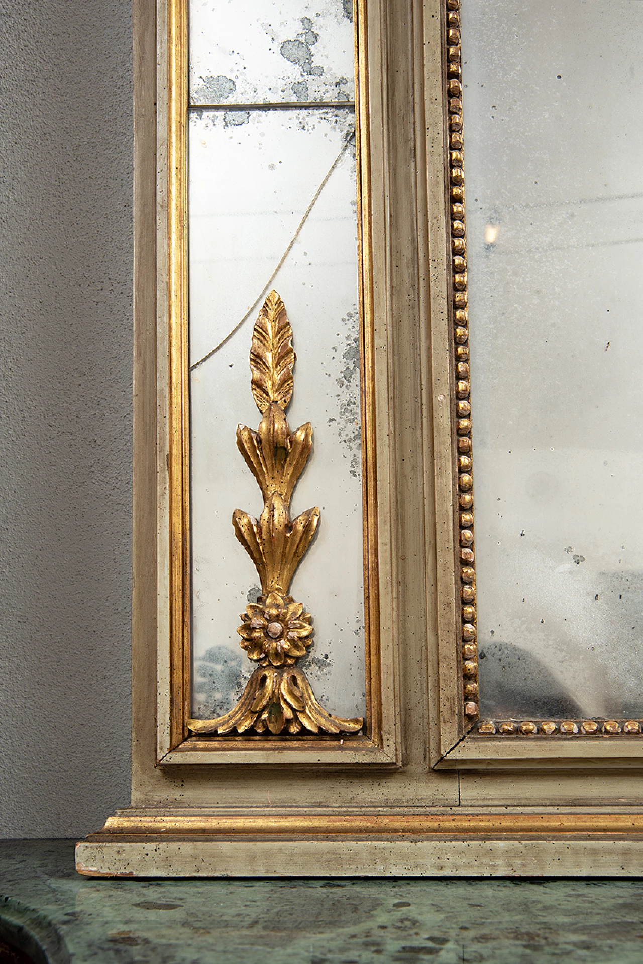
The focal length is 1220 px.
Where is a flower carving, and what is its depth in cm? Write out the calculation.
Pixel: (276, 630)
Endpoints: (248, 657), (302, 604)
Size in the image = √((302 − 248)² + (657 − 604)²) = 76 px
Physical size ≈ 5.1 cm
Distance = focal length × physical size ÷ size in the image = 1220 × 5.1 ÷ 76 = 81.9 cm
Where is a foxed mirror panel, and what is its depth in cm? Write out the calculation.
Pixel: (314, 274)
Endpoints: (271, 110), (333, 712)
Size in the image = √((333 − 271)² + (712 − 110)²) = 605 px
Physical size ≈ 42.1 cm
Distance = focal length × physical size ÷ size in the image = 1220 × 42.1 ÷ 605 = 84.9 cm
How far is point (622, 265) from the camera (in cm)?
85.3
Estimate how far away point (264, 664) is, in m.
0.82
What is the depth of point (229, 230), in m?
0.85
